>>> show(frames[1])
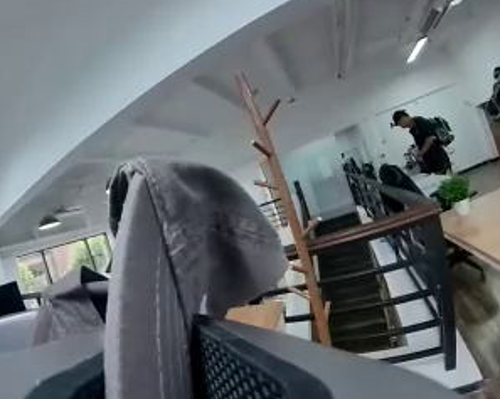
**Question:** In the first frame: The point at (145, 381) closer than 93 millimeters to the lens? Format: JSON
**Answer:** {"estimate": true}

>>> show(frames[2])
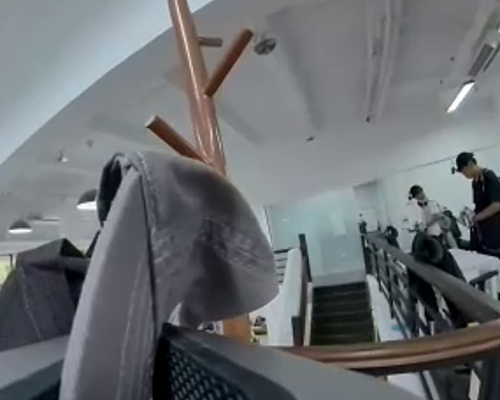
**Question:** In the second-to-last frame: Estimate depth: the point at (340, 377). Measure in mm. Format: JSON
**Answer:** {"estimate_mm": 62}

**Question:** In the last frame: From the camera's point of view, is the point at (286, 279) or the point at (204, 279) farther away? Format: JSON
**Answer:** {"estimate": "point at (286, 279)"}

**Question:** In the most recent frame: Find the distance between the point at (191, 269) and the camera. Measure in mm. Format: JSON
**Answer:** {"estimate_mm": 104}

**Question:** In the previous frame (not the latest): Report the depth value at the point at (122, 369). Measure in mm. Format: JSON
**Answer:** {"estimate_mm": 57}

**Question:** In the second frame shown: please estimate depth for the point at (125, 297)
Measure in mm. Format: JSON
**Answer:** {"estimate_mm": 71}

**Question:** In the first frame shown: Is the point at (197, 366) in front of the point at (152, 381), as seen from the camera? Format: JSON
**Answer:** {"estimate": false}

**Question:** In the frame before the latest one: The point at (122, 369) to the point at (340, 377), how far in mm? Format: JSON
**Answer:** {"estimate_mm": 60}

